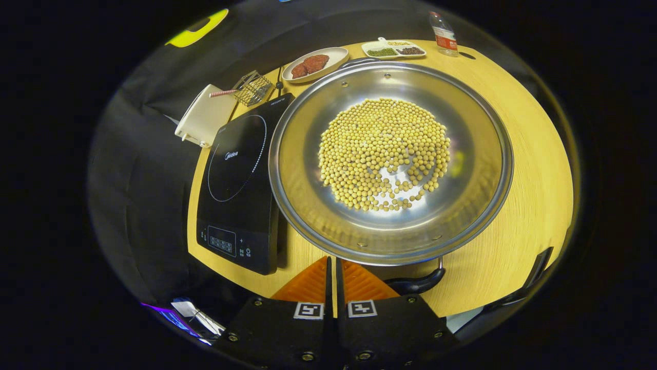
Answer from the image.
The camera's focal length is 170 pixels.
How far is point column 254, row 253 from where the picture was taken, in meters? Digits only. 0.201
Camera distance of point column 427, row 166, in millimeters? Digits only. 162
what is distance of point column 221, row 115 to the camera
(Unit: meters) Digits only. 0.393
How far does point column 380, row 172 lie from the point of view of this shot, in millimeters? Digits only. 187
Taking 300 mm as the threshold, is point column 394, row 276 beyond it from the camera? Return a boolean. False
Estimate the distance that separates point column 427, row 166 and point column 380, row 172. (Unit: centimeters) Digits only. 5.8
